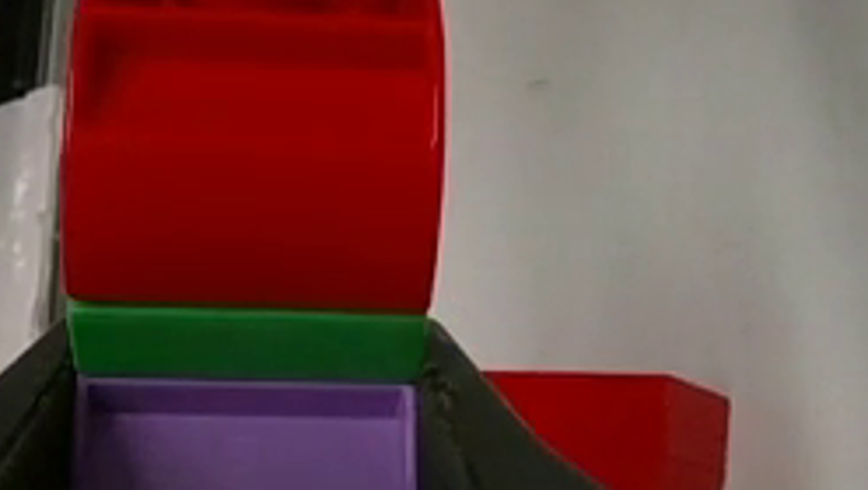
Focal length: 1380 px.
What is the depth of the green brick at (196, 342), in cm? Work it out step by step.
Physical size: about 3.2 cm
Edge pixels: (70, 338), (424, 351)
Size in the image = sqrt((424 - 70)^2 + (351 - 338)^2) = 354 px
Depth = focal length * physical size / size in the image = 1380 * 3.2 / 354 = 12.5 cm
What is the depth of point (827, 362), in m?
0.330
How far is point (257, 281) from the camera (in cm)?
11.8
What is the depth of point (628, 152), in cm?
38.7
